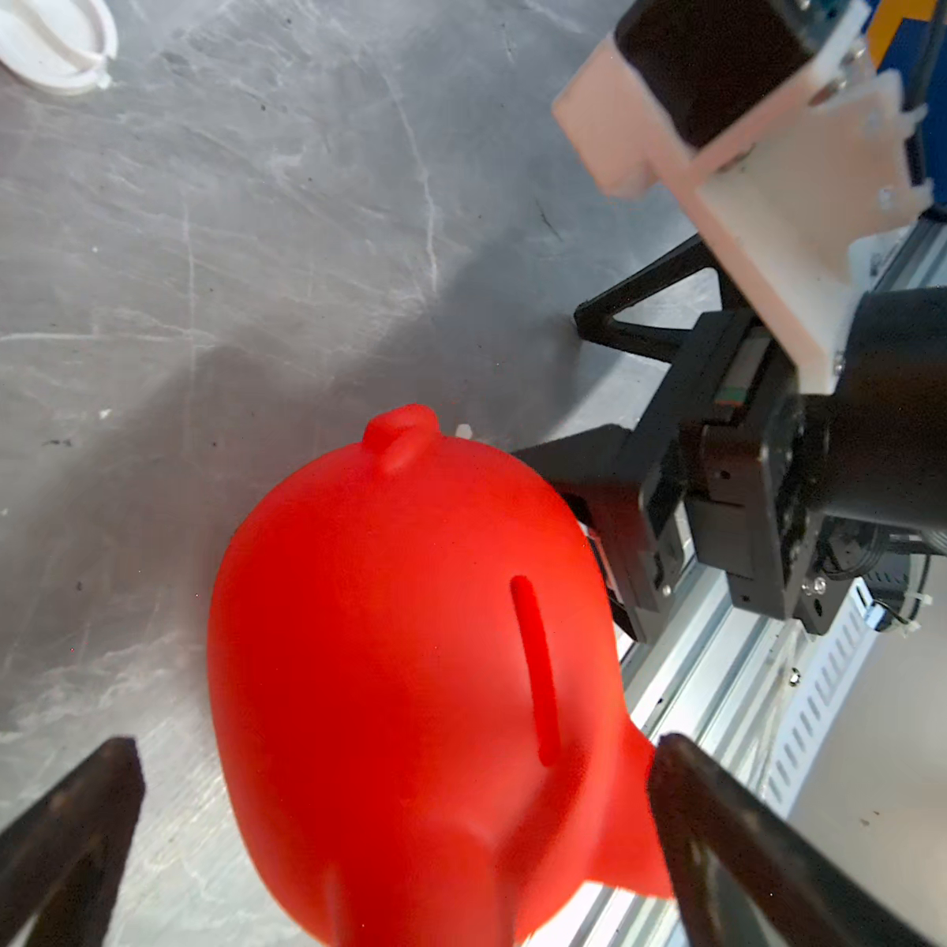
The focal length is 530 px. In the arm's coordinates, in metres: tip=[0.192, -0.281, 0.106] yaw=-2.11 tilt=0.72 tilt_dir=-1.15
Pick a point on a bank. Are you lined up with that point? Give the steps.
Bank: pixel (398, 655)
Where the gripper would land if lowered vertically: (400, 765)
Offset right in the image ≈ -0.002 m
Offset up in the image ≈ 0.019 m
Image right, in the arm's axes = (cos(yaw), sin(yaw)) = (cos(-2.11), sin(-2.11)) = (-0.513, -0.858)
Image up, in the arm's axes = (-sin(yaw), cos(yaw)) = (0.858, -0.513)
Move = offset right × image right + offset up × image up = -0.002 × (-0.513, -0.858) + 0.019 × (0.858, -0.513) = (0.017, -0.008) m
New position = tip + move = (0.192, -0.281) + (0.017, -0.008) = (0.209, -0.289) m
Length of the move = √(0.017² + (-0.008)²) = 0.019 m
Lined up (within 0.02 m)? 0.019 < 0.02, so yes
